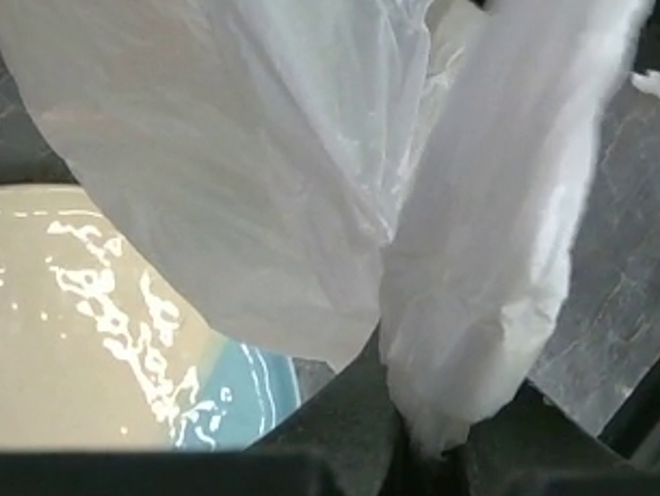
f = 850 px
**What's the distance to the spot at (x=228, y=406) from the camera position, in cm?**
From the viewpoint of this photo, the spot at (x=228, y=406) is 35.4 centimetres away.

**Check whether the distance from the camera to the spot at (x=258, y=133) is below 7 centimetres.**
No

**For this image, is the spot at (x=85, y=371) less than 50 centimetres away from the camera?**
Yes

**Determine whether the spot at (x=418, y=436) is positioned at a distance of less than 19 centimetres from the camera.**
Yes

